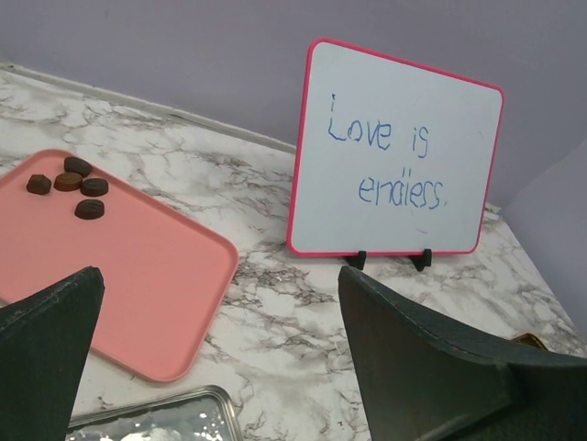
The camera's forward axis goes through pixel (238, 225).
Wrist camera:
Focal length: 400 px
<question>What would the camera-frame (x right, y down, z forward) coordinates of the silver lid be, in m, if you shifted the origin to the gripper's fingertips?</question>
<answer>[-0.070, 0.171, 0.230]</answer>
